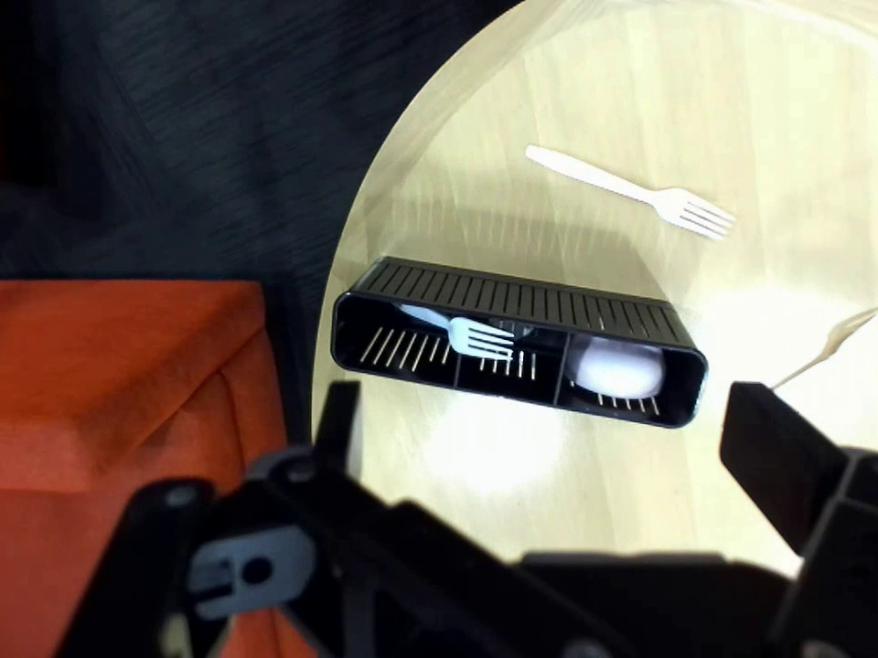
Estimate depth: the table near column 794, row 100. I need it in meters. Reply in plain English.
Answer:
Seen from the camera, the table near column 794, row 100 lies at a depth of 0.469 m.
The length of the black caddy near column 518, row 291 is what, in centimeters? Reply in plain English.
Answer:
Physically, the black caddy near column 518, row 291 is about 25.8 cm in length.
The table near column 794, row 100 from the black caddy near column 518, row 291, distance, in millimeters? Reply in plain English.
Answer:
The direct distance between the table near column 794, row 100 and the black caddy near column 518, row 291 works out to 232 mm.
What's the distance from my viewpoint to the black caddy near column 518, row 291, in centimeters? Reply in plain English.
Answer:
The black caddy near column 518, row 291 appears at a camera distance of 51.8 cm.
